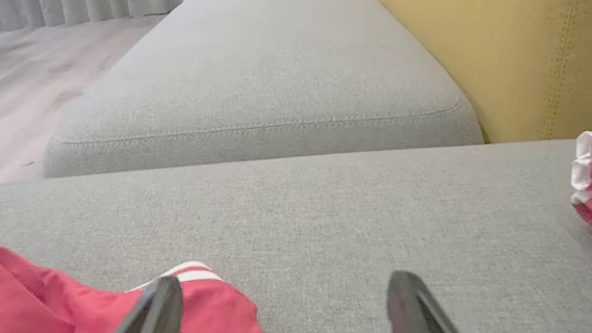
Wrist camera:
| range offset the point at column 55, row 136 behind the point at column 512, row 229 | 0.36 m |
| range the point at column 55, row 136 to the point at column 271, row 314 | 0.52 m |
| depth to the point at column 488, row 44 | 0.67 m |
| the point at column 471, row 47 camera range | 0.72 m |
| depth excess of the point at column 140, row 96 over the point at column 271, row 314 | 0.45 m |
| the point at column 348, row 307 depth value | 0.24 m |
